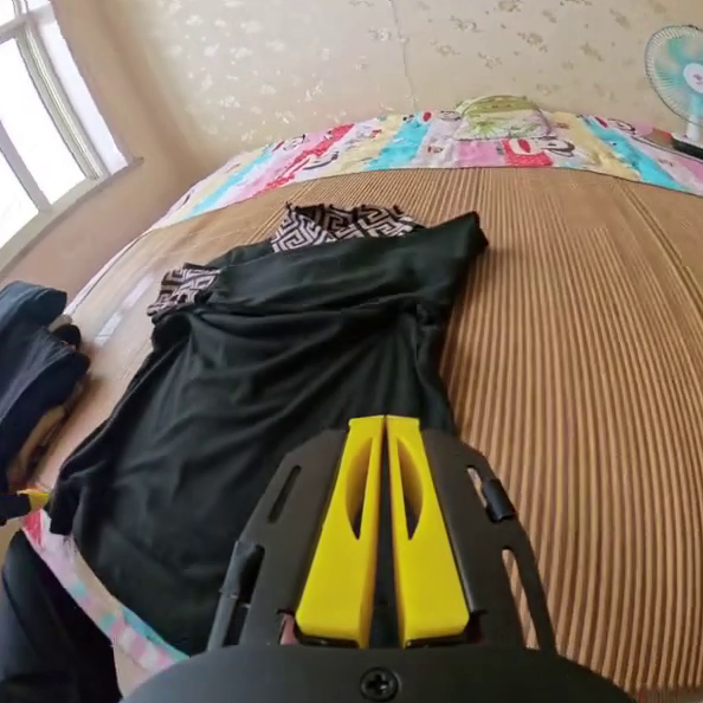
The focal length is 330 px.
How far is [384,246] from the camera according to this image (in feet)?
1.524

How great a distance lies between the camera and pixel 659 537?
144 millimetres

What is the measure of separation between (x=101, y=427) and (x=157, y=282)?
0.451 meters

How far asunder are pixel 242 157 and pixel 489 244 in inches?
65.47

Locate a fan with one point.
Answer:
(697, 78)

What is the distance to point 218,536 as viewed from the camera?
0.783ft

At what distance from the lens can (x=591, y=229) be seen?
434mm

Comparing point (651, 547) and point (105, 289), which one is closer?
point (651, 547)

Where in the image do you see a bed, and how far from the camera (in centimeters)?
(639, 349), 26.2 centimeters

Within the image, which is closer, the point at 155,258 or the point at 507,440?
the point at 507,440

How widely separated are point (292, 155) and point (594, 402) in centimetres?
138.9

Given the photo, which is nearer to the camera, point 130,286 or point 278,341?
point 278,341

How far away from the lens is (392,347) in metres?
0.345

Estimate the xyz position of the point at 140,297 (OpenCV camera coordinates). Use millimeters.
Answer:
(-501, -150, 715)

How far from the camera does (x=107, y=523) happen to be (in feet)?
0.903

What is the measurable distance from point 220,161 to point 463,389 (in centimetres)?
216.2

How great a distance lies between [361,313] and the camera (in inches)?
14.87

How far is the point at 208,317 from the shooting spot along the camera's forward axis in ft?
1.506

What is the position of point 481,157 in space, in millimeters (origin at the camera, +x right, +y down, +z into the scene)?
(319, -523, 771)
